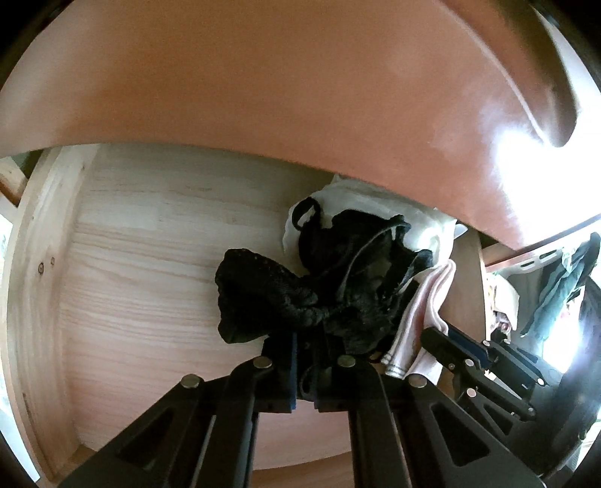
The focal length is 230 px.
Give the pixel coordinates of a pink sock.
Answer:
(424,304)

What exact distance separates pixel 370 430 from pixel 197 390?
53mm

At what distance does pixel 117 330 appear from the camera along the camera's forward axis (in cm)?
20.2

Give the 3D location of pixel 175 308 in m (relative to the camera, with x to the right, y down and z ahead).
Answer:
(-0.141, 0.058, 0.228)

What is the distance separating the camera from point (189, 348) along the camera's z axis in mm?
231

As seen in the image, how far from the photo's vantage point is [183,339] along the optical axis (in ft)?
0.754

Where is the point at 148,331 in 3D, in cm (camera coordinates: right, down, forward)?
(-17.6, 8.7, 21.6)

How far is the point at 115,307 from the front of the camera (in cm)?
20.3

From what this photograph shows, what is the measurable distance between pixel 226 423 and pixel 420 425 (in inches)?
2.10

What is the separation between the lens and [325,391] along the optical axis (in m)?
0.068

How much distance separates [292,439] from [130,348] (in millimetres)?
254

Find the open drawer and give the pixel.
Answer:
(150, 262)

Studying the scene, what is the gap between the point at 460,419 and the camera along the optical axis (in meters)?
0.043

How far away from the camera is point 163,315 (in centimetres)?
22.3

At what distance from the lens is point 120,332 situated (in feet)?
0.667

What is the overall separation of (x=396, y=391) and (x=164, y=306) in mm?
247
